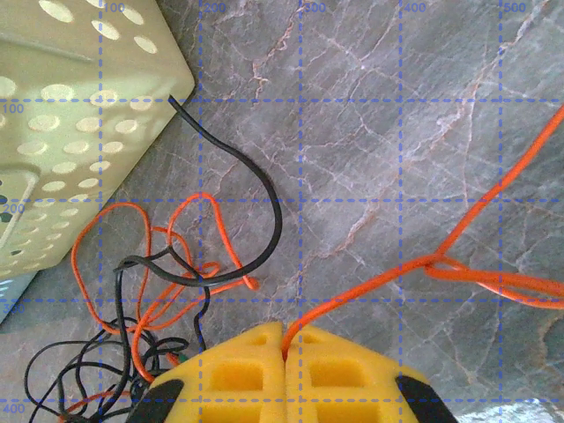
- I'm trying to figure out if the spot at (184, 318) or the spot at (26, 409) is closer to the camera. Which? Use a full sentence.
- Between the spot at (26, 409) and the spot at (184, 318), the nearer to the camera turns out to be the spot at (184, 318).
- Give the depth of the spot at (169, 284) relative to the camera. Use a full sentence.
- In this image, the depth of the spot at (169, 284) is roughly 176 millimeters.
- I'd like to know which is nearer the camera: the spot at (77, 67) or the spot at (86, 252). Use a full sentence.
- Comparing the spot at (77, 67) with the spot at (86, 252), the nearer to the camera is the spot at (77, 67).
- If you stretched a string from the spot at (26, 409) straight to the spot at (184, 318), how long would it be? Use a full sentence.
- Taking depth into account, the spot at (26, 409) and the spot at (184, 318) are 283 millimeters apart.
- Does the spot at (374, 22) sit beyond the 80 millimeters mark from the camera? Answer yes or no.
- Yes.
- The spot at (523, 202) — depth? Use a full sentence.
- From where the picture was taken, the spot at (523, 202) is about 86 millimeters away.
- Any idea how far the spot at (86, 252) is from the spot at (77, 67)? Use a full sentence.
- In the real scene, the spot at (86, 252) and the spot at (77, 67) are separated by 154 millimeters, point to point.
